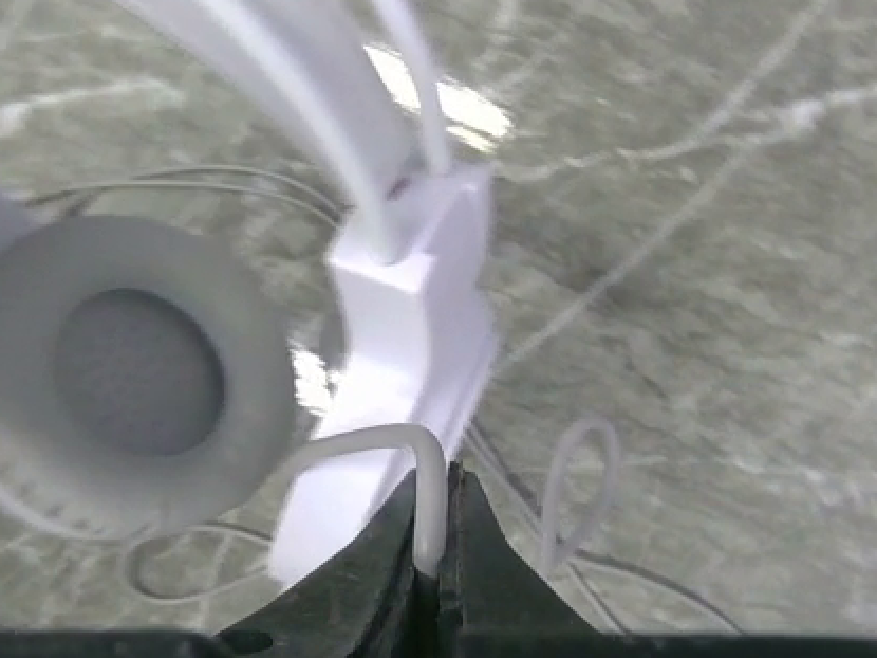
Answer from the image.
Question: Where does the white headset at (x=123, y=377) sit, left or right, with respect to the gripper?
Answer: left

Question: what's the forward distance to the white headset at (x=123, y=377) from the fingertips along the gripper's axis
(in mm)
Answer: 82 millimetres

